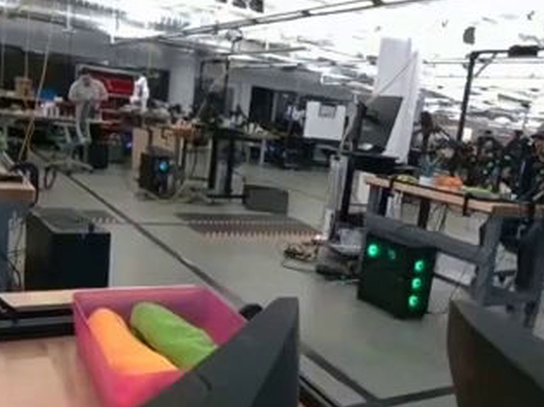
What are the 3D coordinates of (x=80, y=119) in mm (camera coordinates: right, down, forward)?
(-1836, -799, 5598)

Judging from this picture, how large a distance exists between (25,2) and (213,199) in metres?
2.530

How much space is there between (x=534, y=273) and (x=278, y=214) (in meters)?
3.069

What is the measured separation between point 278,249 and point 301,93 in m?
1.815

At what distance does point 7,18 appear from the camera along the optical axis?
17.690 feet

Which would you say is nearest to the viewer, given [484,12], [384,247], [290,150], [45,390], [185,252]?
[45,390]

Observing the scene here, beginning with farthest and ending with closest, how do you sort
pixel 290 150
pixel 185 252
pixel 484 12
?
pixel 290 150 > pixel 484 12 > pixel 185 252

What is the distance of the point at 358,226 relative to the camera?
461.5 cm

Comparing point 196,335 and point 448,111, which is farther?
point 448,111

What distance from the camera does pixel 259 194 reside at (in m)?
5.997

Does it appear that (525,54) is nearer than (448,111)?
Yes

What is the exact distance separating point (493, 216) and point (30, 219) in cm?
247.2

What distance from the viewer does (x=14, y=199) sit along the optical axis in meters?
1.868

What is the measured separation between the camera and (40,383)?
2.051 feet

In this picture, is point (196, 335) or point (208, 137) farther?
point (208, 137)

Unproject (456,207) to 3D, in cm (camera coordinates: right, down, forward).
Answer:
(108.3, 2.6, 322.1)

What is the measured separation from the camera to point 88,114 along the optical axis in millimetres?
5701

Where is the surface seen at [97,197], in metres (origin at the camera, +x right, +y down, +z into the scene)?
(-1.639, -0.049, 5.445)

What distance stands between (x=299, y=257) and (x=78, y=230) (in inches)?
92.85

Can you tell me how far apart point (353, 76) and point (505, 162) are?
8.613 feet

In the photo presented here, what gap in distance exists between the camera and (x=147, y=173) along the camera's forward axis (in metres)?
6.004

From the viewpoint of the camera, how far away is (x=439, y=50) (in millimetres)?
5418

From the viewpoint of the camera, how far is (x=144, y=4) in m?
5.638
